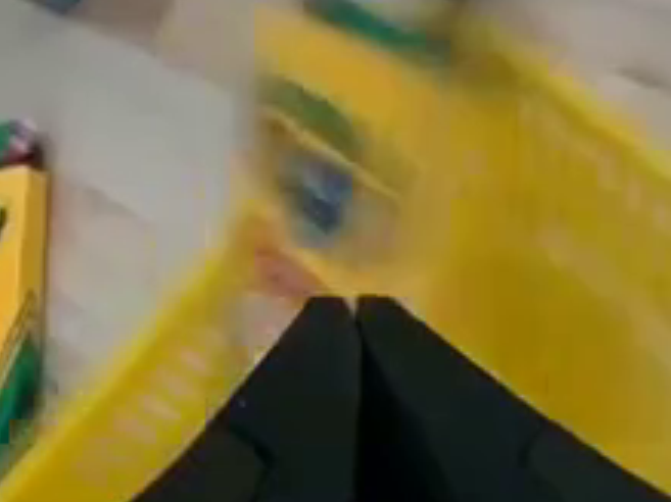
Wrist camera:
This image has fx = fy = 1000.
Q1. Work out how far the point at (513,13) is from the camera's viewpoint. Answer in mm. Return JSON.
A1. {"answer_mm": 261}

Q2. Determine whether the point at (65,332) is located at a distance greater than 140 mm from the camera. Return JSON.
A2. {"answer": true}

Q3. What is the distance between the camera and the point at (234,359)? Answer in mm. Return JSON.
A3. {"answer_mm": 198}

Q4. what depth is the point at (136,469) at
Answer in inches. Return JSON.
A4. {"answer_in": 8.1}

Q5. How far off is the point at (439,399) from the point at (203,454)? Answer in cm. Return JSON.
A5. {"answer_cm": 2.1}

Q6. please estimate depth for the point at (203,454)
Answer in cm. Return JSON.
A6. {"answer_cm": 7.0}

